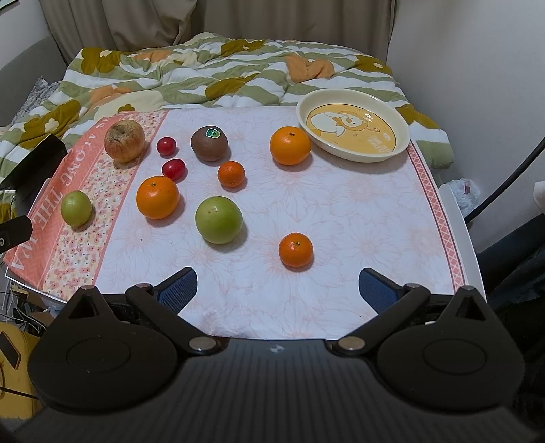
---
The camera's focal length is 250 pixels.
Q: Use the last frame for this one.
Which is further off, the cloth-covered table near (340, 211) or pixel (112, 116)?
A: pixel (112, 116)
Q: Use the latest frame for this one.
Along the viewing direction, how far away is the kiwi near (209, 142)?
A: 352mm
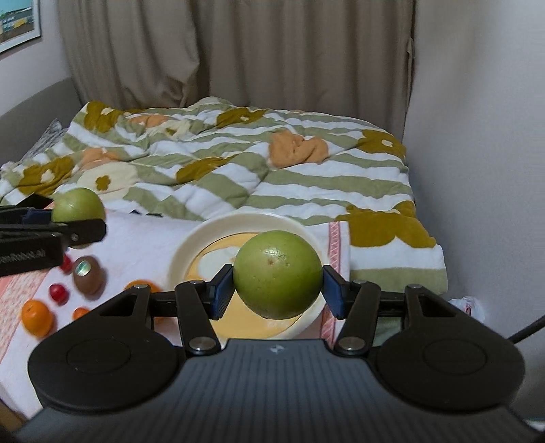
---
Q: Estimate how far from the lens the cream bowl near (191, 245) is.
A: 333mm
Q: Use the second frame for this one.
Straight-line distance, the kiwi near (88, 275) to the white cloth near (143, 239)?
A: 117mm
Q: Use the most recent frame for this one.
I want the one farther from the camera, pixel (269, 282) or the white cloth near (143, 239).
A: the white cloth near (143, 239)
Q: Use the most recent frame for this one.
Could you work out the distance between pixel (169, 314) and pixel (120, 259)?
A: 319mm
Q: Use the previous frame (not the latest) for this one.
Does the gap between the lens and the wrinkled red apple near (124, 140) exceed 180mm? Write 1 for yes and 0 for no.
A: 1
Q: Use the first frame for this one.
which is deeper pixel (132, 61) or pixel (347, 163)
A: pixel (132, 61)
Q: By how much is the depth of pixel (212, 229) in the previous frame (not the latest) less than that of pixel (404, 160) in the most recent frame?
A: 672mm
